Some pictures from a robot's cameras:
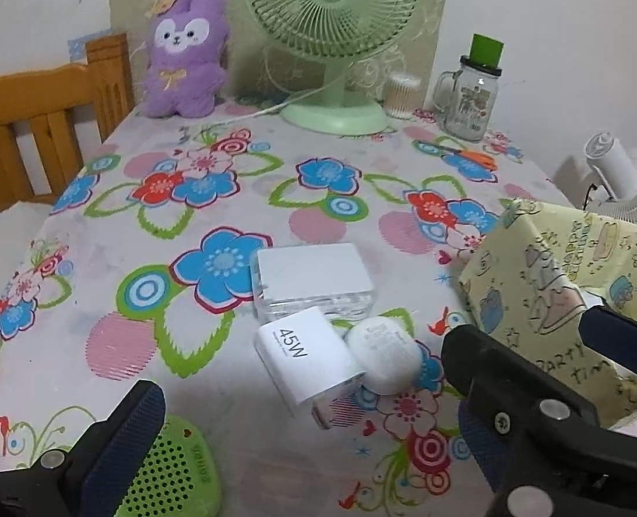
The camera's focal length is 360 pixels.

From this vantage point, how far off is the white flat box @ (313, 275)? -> 24.9 centimeters
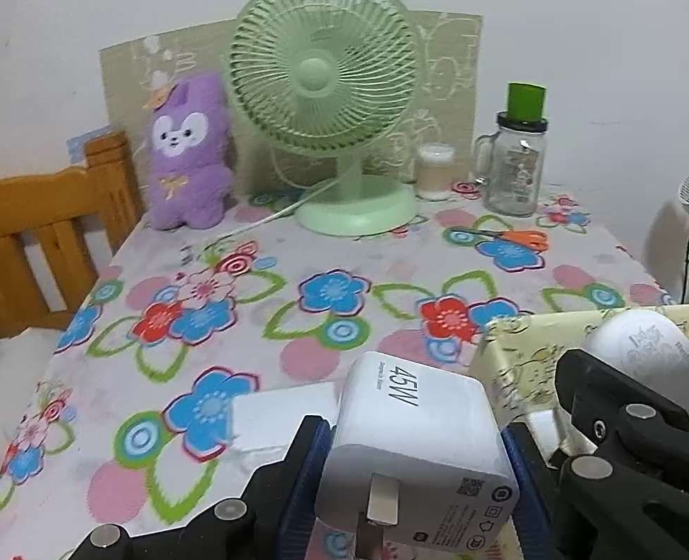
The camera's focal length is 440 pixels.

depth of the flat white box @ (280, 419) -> 28.9 centimeters
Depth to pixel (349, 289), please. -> 46.1 centimeters
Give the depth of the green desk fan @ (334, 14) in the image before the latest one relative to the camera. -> 35.2 centimeters
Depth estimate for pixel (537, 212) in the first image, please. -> 22.6 centimeters
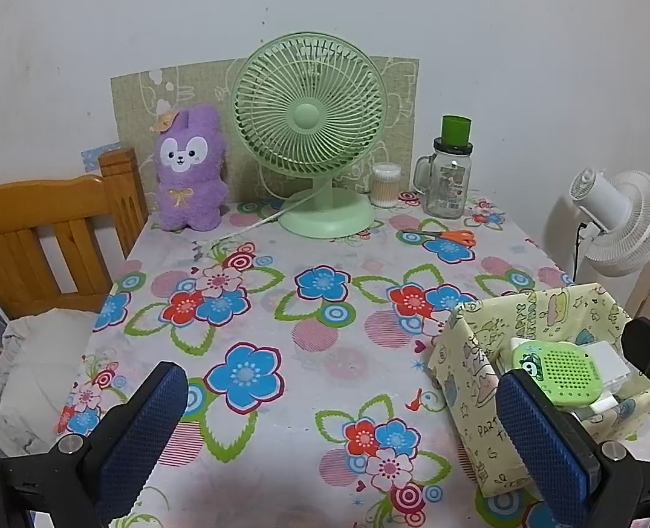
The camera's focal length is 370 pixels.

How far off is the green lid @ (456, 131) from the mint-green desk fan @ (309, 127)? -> 27.8 centimeters
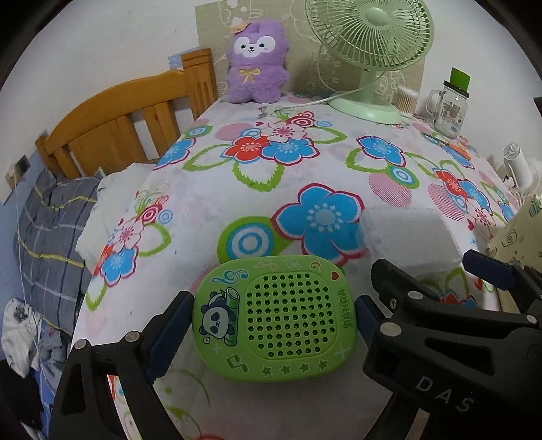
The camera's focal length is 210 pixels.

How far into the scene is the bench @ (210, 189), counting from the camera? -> 20.6 centimeters
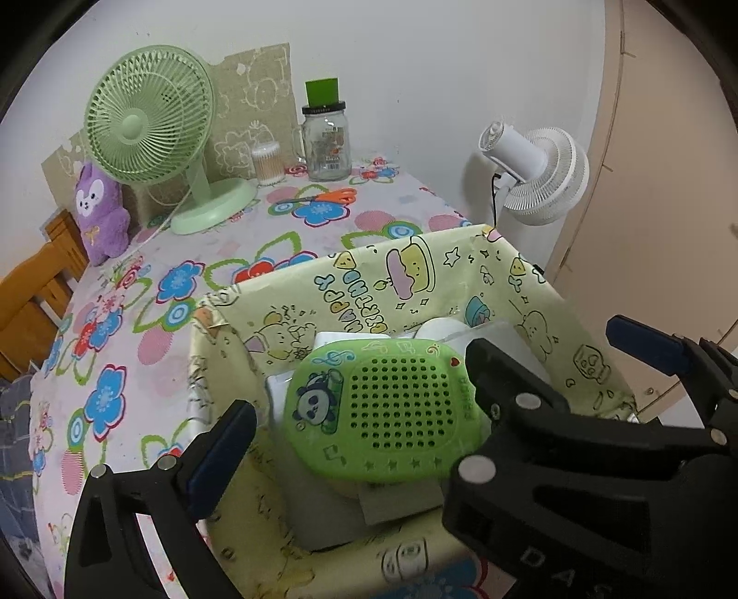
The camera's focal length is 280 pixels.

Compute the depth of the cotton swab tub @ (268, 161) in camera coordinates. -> 43.4 centimeters
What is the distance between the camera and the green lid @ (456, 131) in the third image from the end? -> 59.2 centimeters
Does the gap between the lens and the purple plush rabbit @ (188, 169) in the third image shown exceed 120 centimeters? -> No
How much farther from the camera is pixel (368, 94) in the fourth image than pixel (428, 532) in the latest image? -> 25.1 centimeters
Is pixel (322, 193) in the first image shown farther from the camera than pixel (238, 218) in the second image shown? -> No
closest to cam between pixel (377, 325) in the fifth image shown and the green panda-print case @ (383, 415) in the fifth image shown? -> The green panda-print case @ (383, 415) in the fifth image shown
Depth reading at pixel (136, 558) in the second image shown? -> 6.4 centimeters
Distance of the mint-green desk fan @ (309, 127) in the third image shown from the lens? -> 47.6 centimeters
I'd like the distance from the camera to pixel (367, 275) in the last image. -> 17.1 centimeters
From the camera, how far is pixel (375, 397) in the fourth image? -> 9.0 centimeters
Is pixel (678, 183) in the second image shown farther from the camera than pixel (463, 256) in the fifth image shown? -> Yes
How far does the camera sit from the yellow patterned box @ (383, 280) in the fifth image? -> 17.7 centimeters
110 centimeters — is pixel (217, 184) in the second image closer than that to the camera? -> Yes
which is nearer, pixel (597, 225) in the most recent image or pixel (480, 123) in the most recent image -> Pixel (480, 123) in the most recent image
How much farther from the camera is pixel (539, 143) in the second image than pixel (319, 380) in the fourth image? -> 43.2 centimeters
